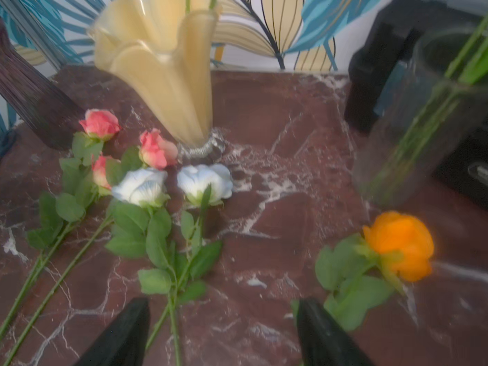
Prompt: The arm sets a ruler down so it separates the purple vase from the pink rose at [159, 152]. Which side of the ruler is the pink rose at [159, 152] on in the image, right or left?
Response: right

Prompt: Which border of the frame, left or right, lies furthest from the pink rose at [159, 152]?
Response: right

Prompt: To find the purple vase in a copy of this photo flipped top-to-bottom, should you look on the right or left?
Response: left

